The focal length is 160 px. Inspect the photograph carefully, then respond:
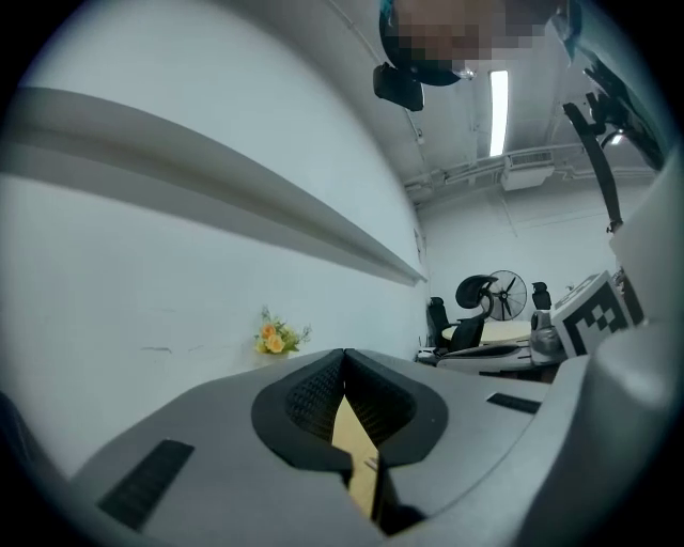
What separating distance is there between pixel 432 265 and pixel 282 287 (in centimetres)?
337.0

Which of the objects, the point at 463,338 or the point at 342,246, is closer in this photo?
the point at 463,338

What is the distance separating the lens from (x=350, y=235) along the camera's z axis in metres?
0.952

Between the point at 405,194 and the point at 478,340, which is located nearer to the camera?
the point at 478,340

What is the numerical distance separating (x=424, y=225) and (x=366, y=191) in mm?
2983

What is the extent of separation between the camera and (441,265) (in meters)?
3.053

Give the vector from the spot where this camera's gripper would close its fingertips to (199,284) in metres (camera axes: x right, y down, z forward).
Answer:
(-0.415, -0.021, 0.263)

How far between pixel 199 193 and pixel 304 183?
0.363 metres

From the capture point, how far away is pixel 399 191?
2144 millimetres

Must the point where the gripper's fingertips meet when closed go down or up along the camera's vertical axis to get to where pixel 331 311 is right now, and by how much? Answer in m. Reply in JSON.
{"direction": "down", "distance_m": 0.146}

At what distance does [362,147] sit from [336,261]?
1092 millimetres

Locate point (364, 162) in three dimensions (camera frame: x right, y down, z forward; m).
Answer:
(0.190, -0.895, 1.146)

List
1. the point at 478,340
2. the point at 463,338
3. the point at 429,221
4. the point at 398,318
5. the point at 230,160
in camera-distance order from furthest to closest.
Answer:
the point at 429,221 → the point at 398,318 → the point at 478,340 → the point at 463,338 → the point at 230,160

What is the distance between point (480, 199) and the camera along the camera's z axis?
8.714ft

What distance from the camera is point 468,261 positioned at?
2725 millimetres

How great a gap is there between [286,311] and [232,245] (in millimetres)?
316

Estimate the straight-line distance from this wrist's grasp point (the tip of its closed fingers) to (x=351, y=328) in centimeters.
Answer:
87.6

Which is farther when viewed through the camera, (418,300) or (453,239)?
(453,239)

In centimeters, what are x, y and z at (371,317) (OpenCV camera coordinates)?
(22.3, 33.2, 116.3)

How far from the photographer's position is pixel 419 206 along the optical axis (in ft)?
11.479

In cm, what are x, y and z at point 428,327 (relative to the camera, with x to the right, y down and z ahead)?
(160.6, 100.7, 269.8)

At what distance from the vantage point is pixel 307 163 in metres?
0.571

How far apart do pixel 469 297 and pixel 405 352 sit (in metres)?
1.356

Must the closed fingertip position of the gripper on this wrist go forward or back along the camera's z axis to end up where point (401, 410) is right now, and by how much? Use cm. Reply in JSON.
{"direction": "back", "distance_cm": 5.6}

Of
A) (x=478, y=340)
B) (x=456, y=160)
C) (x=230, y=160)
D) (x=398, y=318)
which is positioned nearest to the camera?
(x=230, y=160)

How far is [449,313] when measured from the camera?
9.189 feet

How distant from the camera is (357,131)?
3.967 ft
